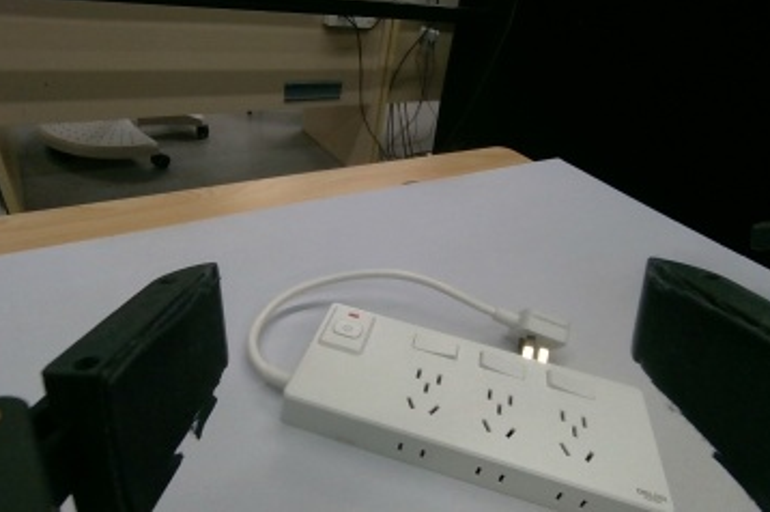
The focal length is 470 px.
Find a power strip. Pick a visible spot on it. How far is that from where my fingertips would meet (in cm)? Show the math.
Where the fingertips would meet: pixel (420, 285), depth ≈ 11.4 cm
Power strip: pixel (530, 429), depth ≈ 26.4 cm
Ahead = object depth − fingertip depth = 26.4 − 11.4 = 15.0 cm
Right of the fingertips ≈ 7.5 cm
Down from the fingertips ≈ 9.2 cm
Total distance = √(ahead² + right² + down²) = √(15.0² + 7.5² + 9.2²) = 19.1 cm
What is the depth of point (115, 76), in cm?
122.2
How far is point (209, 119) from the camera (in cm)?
216.0
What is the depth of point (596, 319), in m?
0.398
